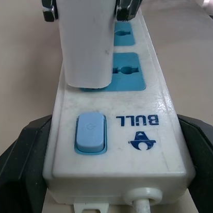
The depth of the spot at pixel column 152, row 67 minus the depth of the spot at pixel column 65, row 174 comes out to 4.5 cm.
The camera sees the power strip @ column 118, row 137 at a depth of 8.5 cm.
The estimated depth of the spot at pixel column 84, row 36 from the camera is 7.7 cm.
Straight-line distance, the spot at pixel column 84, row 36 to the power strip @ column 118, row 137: 4.2 cm.
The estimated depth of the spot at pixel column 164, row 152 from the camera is 7.9 cm.
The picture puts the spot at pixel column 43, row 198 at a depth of 7.5 cm.
